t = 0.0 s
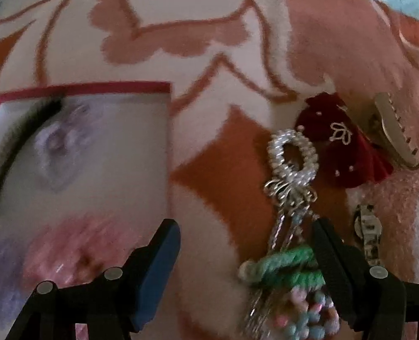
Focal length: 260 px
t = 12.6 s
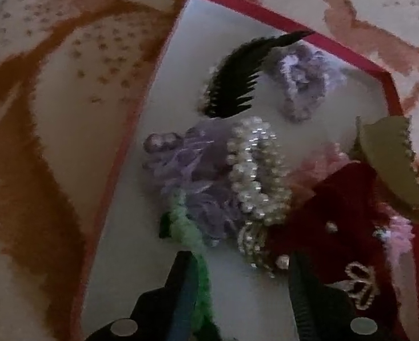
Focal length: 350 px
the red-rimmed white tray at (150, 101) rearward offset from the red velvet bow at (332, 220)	3.7 centimeters
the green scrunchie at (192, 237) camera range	15.6 centimeters
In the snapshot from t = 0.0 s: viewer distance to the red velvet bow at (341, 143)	23.1 centimeters
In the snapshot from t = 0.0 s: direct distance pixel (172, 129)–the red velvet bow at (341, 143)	16.4 centimeters
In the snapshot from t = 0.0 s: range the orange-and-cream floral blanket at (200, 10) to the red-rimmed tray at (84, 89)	19.4 centimeters
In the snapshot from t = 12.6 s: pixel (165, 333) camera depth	8.0 centimeters
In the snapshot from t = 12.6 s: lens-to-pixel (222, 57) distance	26.3 centimeters
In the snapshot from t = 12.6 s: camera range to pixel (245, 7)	28.7 centimeters
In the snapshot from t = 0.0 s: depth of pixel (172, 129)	22.9 centimeters
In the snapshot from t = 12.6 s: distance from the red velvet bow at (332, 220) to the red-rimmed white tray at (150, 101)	13.0 centimeters
